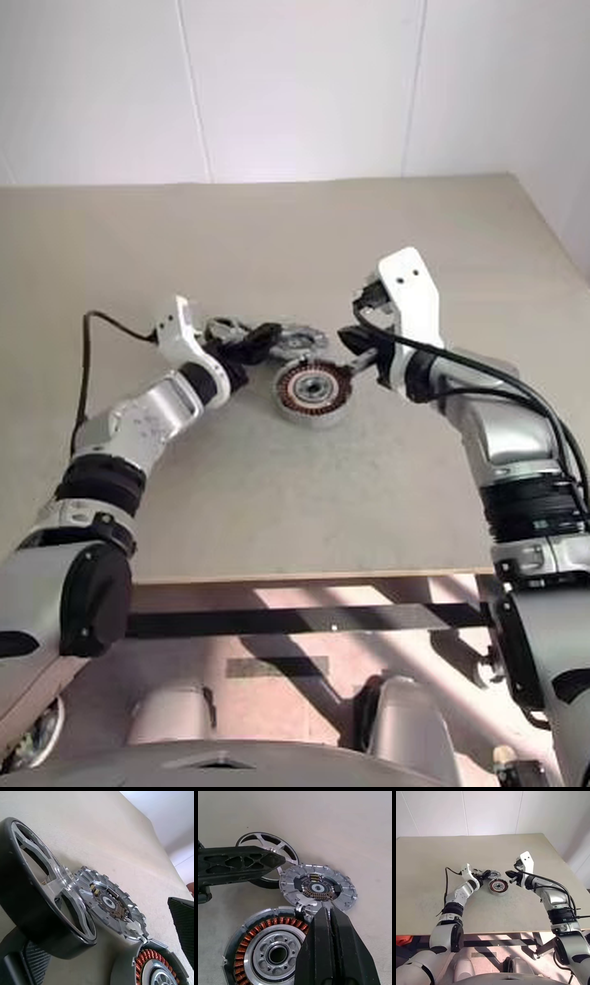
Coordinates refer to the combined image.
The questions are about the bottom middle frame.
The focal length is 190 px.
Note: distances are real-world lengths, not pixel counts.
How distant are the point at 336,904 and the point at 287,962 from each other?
3.07 inches

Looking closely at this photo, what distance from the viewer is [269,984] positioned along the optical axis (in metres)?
0.14

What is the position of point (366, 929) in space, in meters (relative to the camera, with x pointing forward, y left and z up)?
(0.189, -0.076, -0.044)

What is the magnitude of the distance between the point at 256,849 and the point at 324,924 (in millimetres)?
117

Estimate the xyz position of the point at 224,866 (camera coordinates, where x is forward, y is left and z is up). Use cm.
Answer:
(16.0, 5.9, 1.8)

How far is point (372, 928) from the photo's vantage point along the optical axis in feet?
0.62

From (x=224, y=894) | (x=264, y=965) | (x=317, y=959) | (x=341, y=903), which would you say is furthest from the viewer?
(x=224, y=894)

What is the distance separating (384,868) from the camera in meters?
0.25

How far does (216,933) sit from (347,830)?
10.19 inches

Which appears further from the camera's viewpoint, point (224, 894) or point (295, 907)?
point (224, 894)

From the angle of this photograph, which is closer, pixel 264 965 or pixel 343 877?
pixel 264 965

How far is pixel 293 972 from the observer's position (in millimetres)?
150

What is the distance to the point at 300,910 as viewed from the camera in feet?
0.58

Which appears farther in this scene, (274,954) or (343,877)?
(343,877)

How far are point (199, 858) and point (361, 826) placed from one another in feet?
0.91

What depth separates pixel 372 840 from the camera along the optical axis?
0.29 metres

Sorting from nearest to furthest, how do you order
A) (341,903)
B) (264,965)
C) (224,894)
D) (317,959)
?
1. (317,959)
2. (264,965)
3. (341,903)
4. (224,894)

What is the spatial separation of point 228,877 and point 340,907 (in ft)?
0.37

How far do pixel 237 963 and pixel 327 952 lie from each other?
11.6cm

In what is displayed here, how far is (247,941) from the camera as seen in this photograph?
0.17 m

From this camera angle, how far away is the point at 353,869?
25.0 cm

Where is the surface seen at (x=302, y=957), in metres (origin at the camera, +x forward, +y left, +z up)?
(0.068, -0.003, -0.026)

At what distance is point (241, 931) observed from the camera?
0.569 feet
